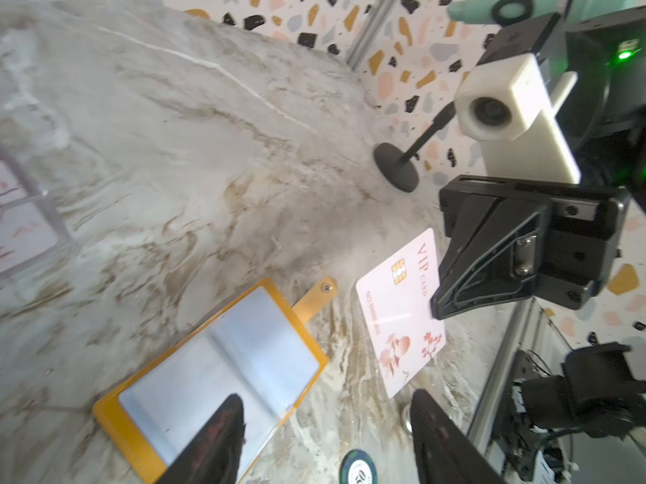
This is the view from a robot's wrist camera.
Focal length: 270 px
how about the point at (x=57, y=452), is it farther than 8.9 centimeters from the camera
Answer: yep
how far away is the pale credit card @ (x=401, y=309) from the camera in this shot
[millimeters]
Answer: 146 millimeters
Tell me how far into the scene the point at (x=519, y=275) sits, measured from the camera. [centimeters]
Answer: 17.5 centimeters
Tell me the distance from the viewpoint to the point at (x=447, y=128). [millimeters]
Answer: 683 millimeters
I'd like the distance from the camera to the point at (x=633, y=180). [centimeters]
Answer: 20.1 centimeters
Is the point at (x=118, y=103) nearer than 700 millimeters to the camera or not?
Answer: yep
